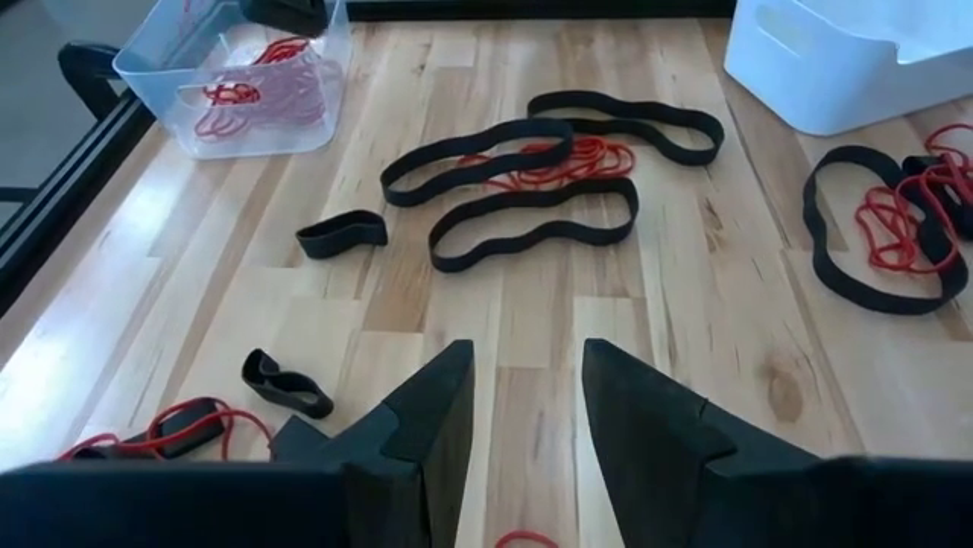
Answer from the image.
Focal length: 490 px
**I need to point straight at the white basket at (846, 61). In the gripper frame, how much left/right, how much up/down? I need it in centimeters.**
Go 22.5 cm right and 8.0 cm up.

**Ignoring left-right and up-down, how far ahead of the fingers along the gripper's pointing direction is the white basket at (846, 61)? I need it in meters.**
Around 0.257 m forward.

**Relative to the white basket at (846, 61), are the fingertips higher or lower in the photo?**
The fingertips are lower in the photo.

